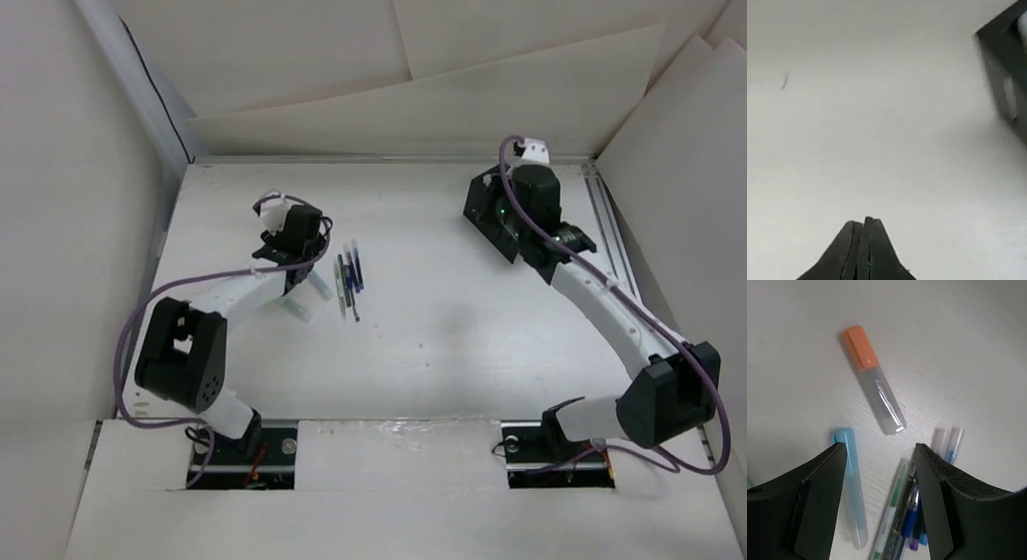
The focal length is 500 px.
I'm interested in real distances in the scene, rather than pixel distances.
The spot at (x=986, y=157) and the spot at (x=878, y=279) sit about 13.2 inches from each other.
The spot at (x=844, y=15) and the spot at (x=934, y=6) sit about 3.8 inches from each other.
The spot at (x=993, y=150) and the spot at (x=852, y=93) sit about 5.8 inches from each other.
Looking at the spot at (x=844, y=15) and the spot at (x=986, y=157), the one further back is the spot at (x=844, y=15).
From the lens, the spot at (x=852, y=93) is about 19.0 inches away.
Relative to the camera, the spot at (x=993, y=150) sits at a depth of 16.5 inches.
